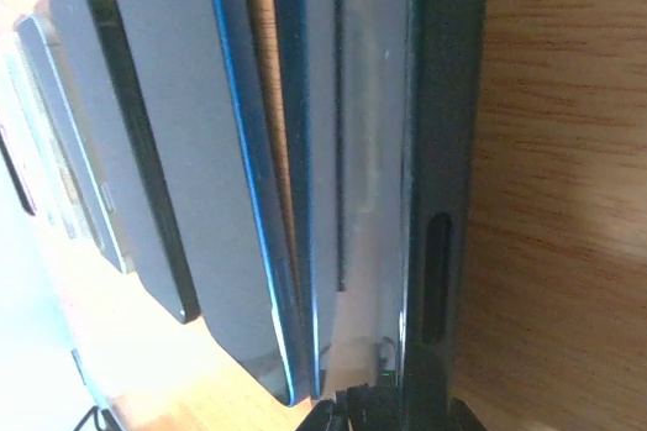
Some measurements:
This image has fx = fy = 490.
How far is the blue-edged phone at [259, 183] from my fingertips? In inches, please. The gap is 2.8 inches.
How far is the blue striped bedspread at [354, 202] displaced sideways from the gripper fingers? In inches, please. I can't find the blue striped bedspread in this picture.
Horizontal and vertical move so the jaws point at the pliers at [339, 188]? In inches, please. This photo doesn't show any pliers.
